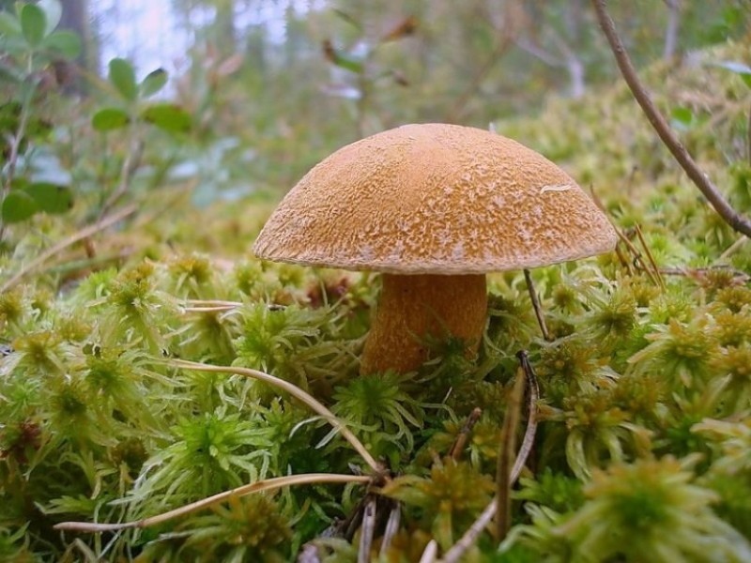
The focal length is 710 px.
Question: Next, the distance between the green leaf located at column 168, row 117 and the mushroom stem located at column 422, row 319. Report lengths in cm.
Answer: 16cm

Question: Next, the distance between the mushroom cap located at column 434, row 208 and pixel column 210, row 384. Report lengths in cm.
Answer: 7cm

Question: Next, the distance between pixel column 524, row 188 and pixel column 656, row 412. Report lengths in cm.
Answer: 5cm

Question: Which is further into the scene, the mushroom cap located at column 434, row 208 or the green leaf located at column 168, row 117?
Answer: The green leaf

